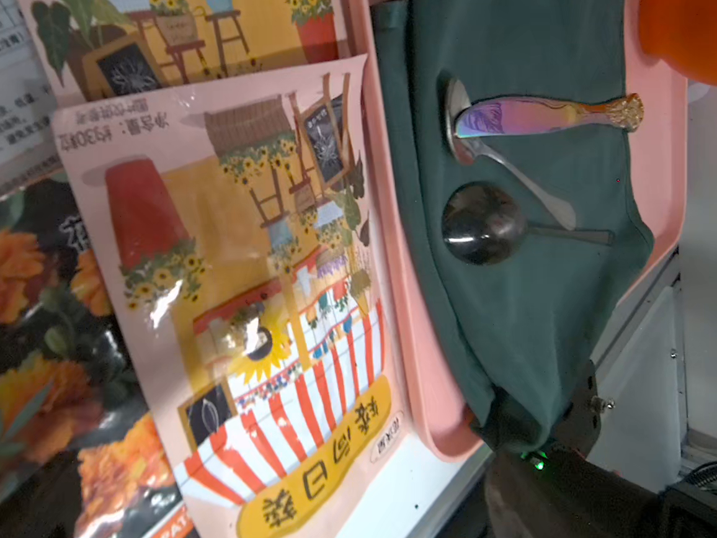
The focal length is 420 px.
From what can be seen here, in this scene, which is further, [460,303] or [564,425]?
[564,425]

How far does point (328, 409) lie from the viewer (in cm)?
17.3

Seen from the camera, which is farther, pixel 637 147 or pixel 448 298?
pixel 637 147

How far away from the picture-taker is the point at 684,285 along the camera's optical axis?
20.29 inches

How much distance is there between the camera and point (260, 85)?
0.440 ft

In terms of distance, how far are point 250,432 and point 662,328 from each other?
47.1 cm

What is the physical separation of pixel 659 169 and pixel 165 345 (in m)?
0.431

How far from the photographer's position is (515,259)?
0.257 meters

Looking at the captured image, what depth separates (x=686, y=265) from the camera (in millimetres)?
504

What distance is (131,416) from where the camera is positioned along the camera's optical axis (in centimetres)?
12.0

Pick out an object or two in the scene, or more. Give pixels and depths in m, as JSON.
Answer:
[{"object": "printed paper seed packets", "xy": [250, 305], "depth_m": 0.140}]

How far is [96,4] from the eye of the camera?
9.4 cm

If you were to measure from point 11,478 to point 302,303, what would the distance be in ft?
0.319

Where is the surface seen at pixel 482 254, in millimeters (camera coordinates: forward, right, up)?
(234, 62, 9)

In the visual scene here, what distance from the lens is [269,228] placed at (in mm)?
142

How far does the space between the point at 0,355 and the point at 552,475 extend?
0.297m

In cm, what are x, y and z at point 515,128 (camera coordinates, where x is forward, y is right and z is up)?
(24.3, 8.3, 7.3)

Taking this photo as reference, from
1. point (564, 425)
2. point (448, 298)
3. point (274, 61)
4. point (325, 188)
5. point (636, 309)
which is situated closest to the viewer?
point (274, 61)
